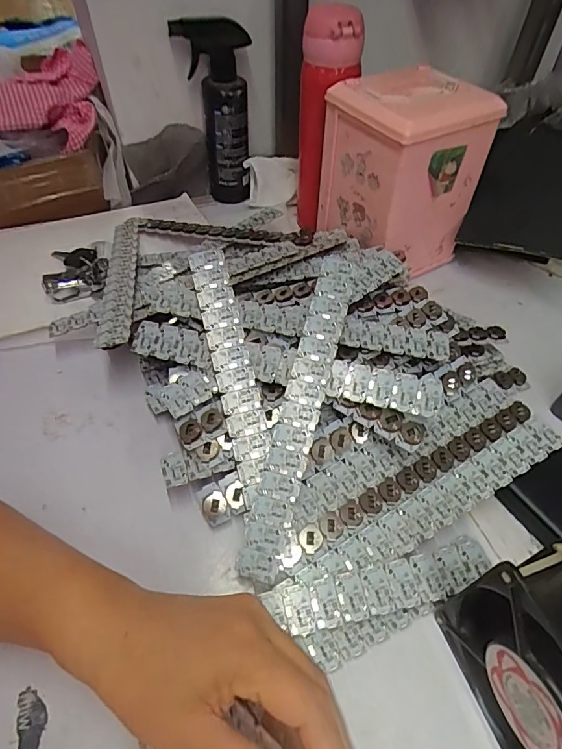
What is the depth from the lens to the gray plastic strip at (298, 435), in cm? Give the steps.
Edge pixels: (334, 255), (263, 584)
True span across the view: about 25.8 cm
Apparent span = sqrt((334 - 263)^2 + (584 - 255)^2) = 337 px
Focal length: about 450 px
Distance = focal length * true span / apparent span = 450 * 25.8 / 337 = 34.5 cm
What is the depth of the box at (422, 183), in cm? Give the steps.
Edge pixels: (428, 66), (361, 245)
True span across the view: about 20.4 cm
Apparent span = sqrt((428 - 361)^2 + (245 - 66)^2) = 191 px
Distance = focal length * true span / apparent span = 450 * 20.4 / 191 = 48.1 cm
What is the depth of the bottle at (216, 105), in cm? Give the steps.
Edge pixels: (197, 17), (244, 201)
True span across the view: about 24.1 cm
Apparent span = sqrt((244 - 197)^2 + (201 - 17)^2) = 190 px
Distance = focal length * true span / apparent span = 450 * 24.1 / 190 = 57.1 cm
